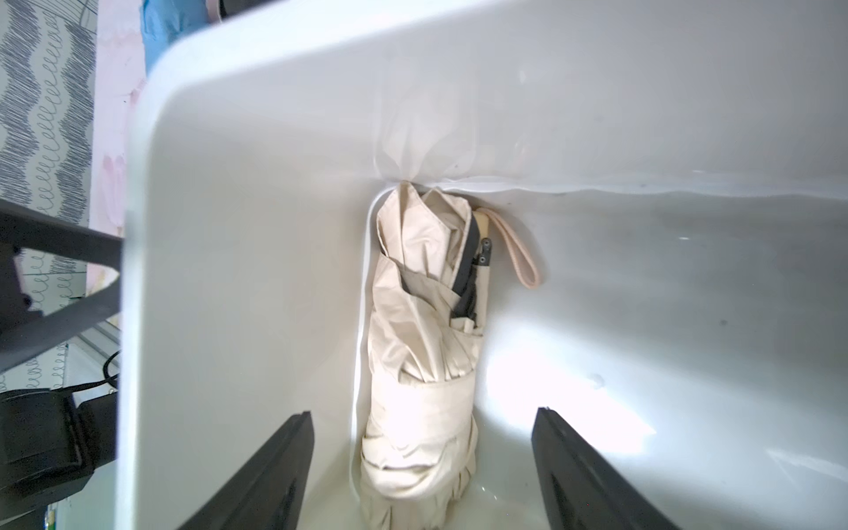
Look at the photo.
<question>Are my finger tips less than 0.1 m off from the umbrella at (431, 274)? Format: JSON</question>
<answer>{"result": true}</answer>
